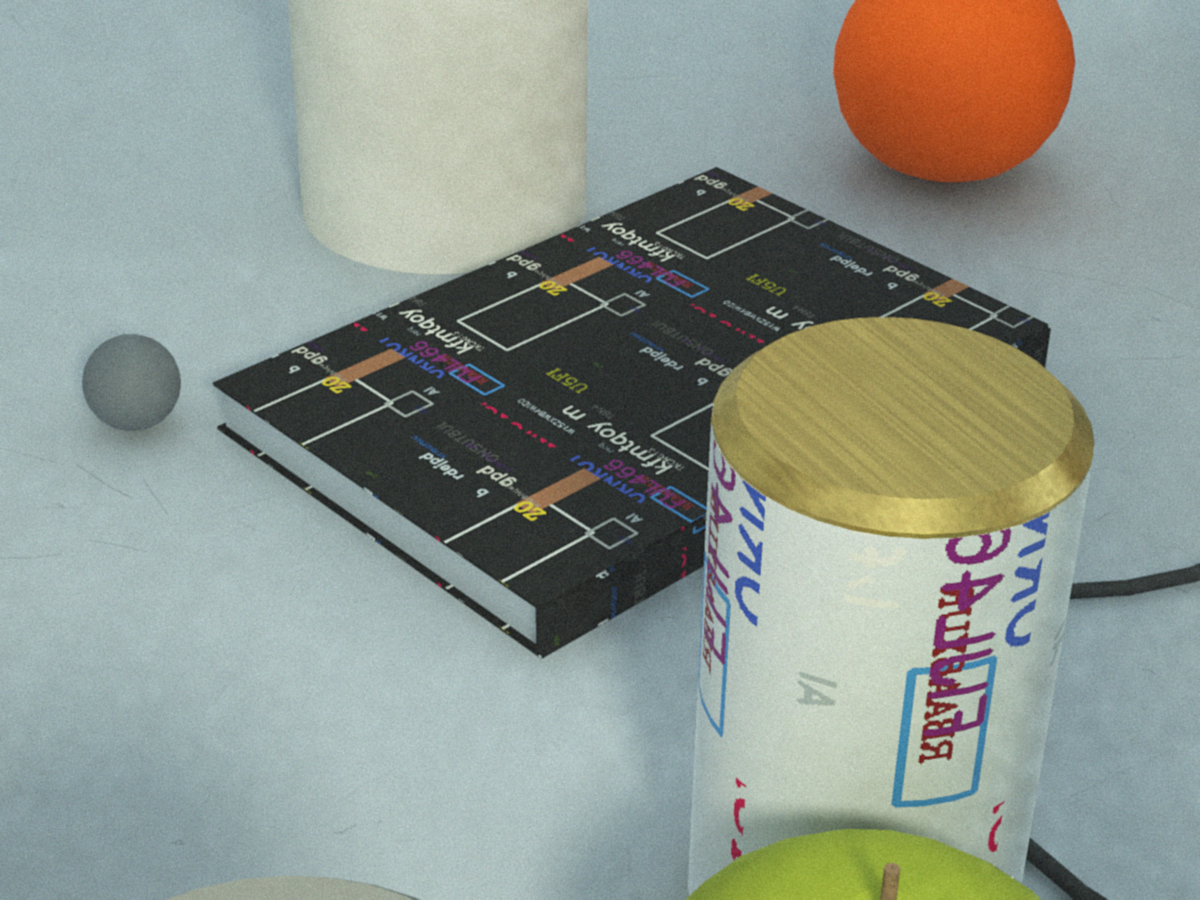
Work out how far the book at [573, 396] is from the camera's viewpoint.
Options: 58.1 centimetres | 123.0 centimetres | 84.5 centimetres | 179.1 centimetres
58.1 centimetres
Estimate depth: the spot at [1140, 187].
Options: 674.6 centimetres | 71.8 centimetres | 151.4 centimetres | 319.6 centimetres
71.8 centimetres
Measure how far the spot at [1140, 187] and the ball at [131, 382] are from each other.
Options: 33.7 centimetres | 13.1 centimetres | 8.1 centimetres | 21.0 centimetres
33.7 centimetres
Compared with the spot at [890, 502], is the spot at [510, 73] farther from the camera?
Options: Yes | No
Yes
Find the depth of the can at [883, 589].
Options: 36.3 centimetres | 69.8 centimetres
36.3 centimetres
